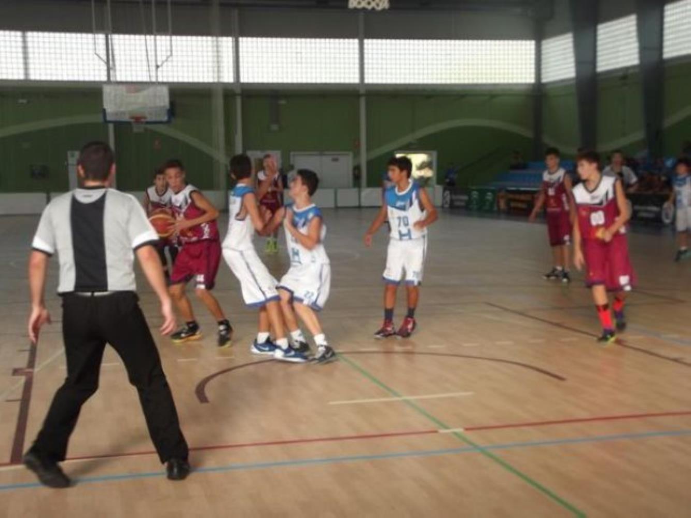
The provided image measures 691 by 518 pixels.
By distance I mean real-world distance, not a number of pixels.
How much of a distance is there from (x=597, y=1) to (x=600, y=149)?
4982 mm

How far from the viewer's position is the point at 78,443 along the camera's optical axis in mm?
5148

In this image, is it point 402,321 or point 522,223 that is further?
point 522,223

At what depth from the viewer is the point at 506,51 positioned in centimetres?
3416

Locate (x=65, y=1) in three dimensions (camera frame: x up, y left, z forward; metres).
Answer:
(8.85, 9.63, 29.80)

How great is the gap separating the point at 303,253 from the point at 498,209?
77.6 ft

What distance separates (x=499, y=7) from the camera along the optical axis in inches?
1313

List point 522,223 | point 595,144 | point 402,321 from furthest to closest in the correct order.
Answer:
point 595,144, point 522,223, point 402,321

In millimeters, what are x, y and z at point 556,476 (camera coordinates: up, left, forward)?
(-1138, -1104, 4535)

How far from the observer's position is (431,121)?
34406mm

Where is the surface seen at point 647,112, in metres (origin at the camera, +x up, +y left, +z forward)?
(4.62, -9.51, 27.27)

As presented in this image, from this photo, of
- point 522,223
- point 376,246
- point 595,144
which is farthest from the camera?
point 595,144

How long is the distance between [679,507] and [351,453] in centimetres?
177

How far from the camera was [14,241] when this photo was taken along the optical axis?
19.8m

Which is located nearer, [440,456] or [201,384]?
[440,456]

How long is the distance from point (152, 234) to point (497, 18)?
103 ft

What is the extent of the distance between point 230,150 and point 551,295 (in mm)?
22989

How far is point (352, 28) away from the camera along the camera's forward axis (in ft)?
107

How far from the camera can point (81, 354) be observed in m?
4.37

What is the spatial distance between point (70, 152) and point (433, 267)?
818 inches

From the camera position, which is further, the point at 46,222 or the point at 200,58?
the point at 200,58

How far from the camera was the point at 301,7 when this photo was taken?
3170 cm

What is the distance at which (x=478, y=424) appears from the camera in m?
5.51
